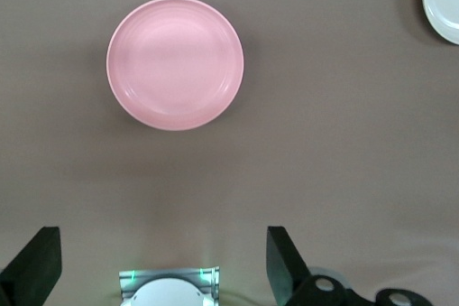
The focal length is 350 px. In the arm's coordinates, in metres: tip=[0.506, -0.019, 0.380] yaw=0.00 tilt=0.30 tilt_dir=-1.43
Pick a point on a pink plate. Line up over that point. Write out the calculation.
Pink plate: pixel (175, 61)
Going straight down, the gripper lands at: (167, 46)
Offset right in the image ≈ 0.011 m
Offset up in the image ≈ -0.023 m
Image right, in the arm's axes = (cos(yaw), sin(yaw)) = (cos(0.00), sin(0.00)) = (1.000, 0.000)
Image up, in the arm's axes = (-sin(yaw), cos(yaw)) = (0.000, 1.000)
Move = offset right * image right + offset up * image up = 0.011 * (1.000, 0.000) + (-0.023) * (0.000, 1.000) = (0.011, -0.023) m
Target = tip + move = (0.506, -0.019) + (0.011, -0.023) = (0.517, -0.042) m
Length of the move = sqrt(0.011^2 + (-0.023)^2) = 0.025 m
Lined up before the move (within 0.02 m)? 0.025 >= 0.02, so no
